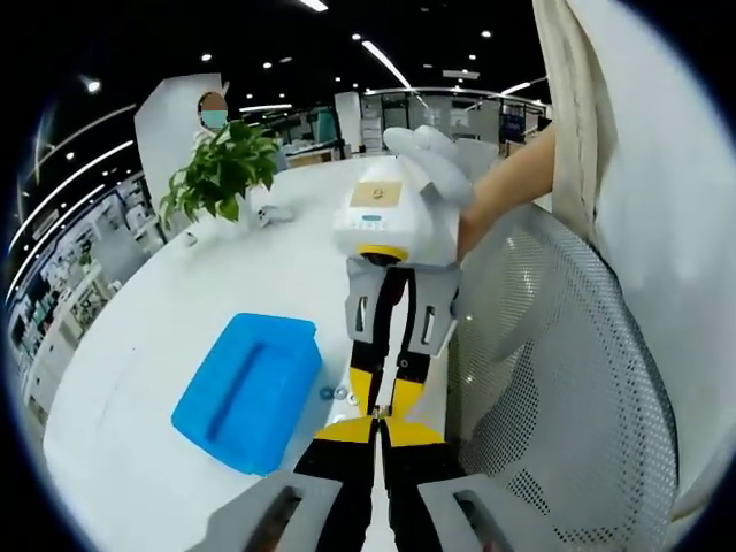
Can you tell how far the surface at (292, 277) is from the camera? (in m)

Its depth is about 0.41 m.

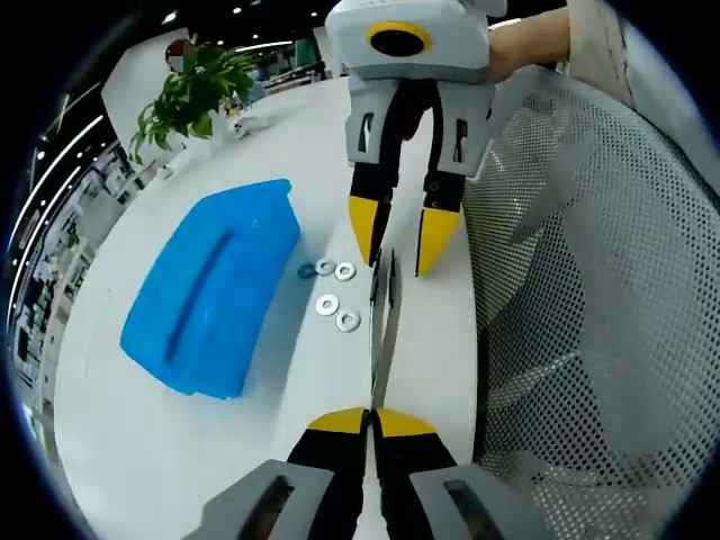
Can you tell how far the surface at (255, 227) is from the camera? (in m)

Its depth is about 0.21 m.

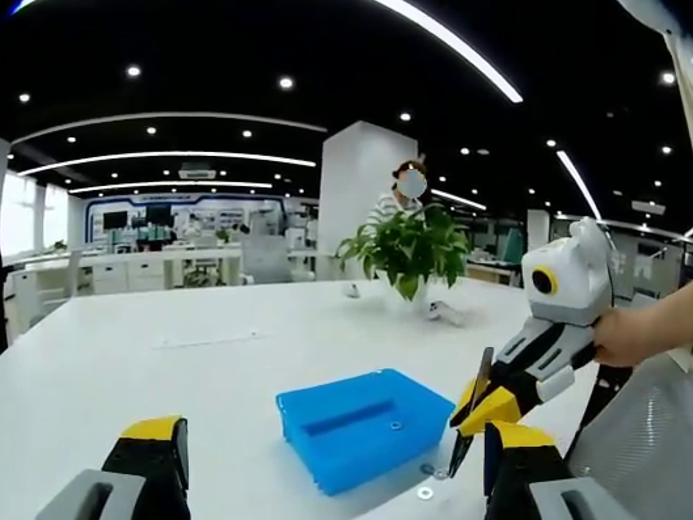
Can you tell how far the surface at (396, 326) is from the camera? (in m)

Its depth is about 0.70 m.

